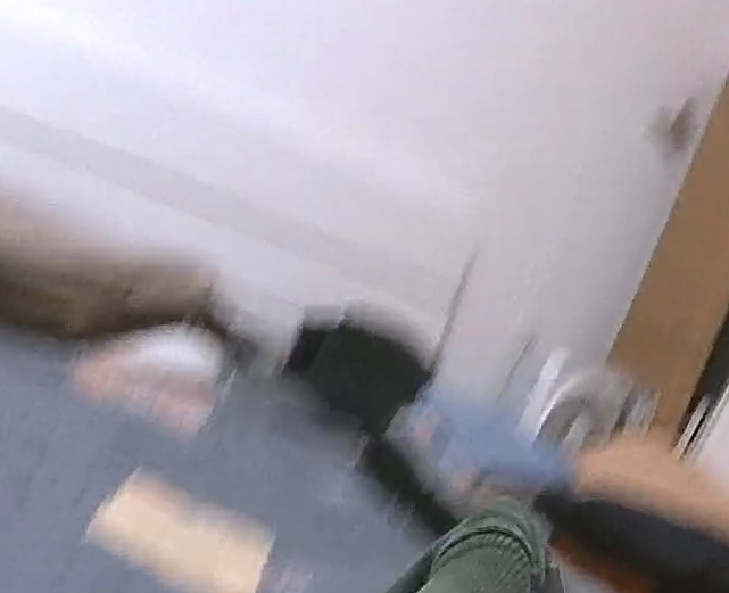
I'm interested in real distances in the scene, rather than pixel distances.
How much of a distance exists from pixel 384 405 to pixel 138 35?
89.7 centimetres

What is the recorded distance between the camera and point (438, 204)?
1972mm

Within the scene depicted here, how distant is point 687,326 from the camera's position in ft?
6.642

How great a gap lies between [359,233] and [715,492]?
970mm

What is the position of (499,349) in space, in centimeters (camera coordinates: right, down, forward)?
(34.1, 13.4, 212.6)

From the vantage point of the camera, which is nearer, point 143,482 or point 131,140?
point 143,482

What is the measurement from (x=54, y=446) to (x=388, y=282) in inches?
43.14

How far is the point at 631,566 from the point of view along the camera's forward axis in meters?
0.927

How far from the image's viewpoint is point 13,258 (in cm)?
130.3

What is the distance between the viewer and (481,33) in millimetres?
1943

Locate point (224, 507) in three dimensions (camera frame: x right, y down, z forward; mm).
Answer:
(-175, 251, 1007)

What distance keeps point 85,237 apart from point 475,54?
40.18 inches

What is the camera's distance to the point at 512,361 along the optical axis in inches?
85.33

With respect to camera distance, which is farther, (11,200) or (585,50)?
(585,50)

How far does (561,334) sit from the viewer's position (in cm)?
219.0

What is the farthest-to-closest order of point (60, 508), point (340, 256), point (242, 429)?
point (340, 256) > point (242, 429) > point (60, 508)

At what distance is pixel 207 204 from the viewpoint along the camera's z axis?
5.739 feet
